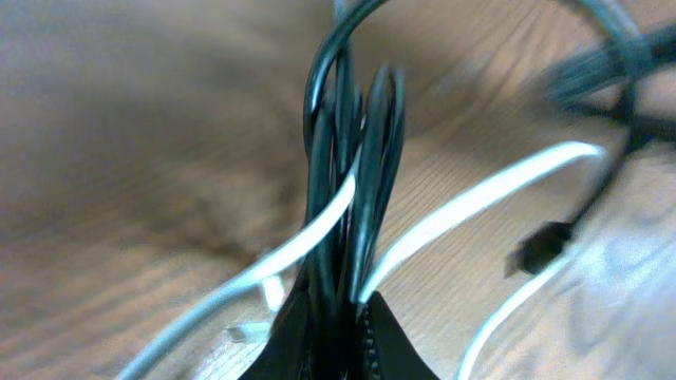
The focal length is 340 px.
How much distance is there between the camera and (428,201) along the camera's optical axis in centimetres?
29.0

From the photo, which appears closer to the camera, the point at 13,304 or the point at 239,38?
the point at 13,304

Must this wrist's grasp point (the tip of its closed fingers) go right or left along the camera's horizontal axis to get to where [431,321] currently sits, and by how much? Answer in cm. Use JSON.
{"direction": "right", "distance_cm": 7.0}

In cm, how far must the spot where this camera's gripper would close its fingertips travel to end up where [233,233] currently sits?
15.1

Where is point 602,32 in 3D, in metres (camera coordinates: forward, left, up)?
(0.464, -0.358, 0.217)

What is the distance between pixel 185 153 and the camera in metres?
0.231

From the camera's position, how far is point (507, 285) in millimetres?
295

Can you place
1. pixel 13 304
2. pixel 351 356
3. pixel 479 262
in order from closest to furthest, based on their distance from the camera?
pixel 351 356 < pixel 13 304 < pixel 479 262

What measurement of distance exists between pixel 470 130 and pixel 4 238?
0.351 meters

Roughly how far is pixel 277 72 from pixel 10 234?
0.646ft

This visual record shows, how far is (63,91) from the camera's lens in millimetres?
215

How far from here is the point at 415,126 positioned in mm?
307

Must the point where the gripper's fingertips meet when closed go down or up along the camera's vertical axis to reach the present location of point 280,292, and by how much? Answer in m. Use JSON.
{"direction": "down", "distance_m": 0.034}

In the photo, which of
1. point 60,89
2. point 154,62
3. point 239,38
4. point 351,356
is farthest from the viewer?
point 239,38

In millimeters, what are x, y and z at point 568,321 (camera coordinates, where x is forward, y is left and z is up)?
(309, -208, -119)

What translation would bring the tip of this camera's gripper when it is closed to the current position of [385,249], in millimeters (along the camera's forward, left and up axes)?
(168, -35, -12)

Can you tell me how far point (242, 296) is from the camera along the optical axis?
8.65 inches

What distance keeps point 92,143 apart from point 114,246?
6.8 centimetres

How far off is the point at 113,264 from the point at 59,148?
7.9 centimetres

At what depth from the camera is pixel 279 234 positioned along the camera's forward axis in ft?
0.784

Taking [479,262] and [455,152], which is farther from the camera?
[455,152]

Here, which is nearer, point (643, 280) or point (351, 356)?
point (351, 356)

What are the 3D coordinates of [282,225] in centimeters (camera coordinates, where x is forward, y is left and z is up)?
(24.2, 4.1, -2.5)

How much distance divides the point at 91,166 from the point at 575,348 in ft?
1.336

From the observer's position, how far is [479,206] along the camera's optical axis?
0.999 feet

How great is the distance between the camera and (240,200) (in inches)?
9.29

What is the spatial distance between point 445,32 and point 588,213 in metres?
0.242
